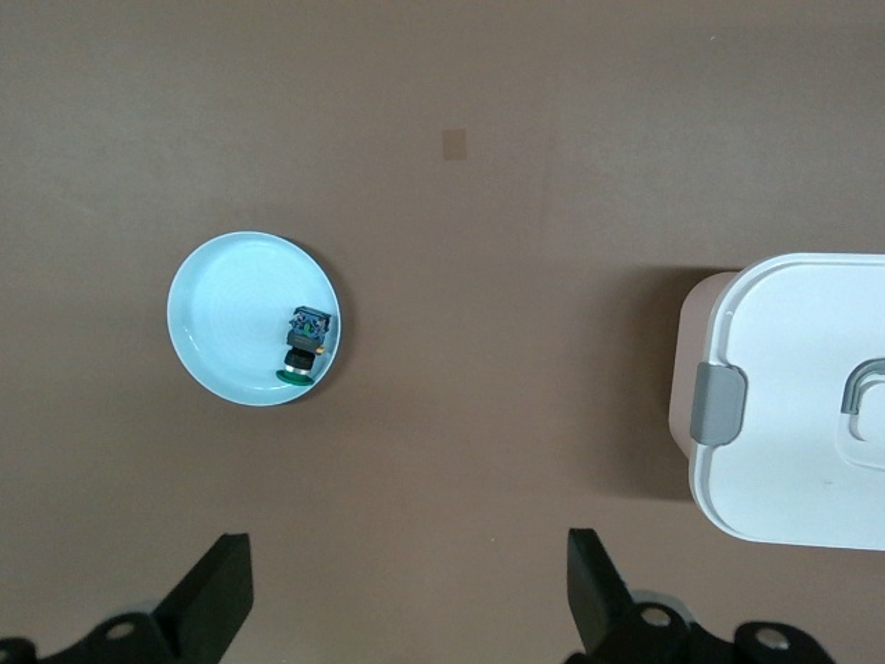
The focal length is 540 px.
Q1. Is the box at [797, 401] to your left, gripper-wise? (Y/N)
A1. N

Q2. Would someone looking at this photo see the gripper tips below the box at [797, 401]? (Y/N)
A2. Y.

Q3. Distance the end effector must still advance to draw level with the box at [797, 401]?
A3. Estimated 25.2cm.

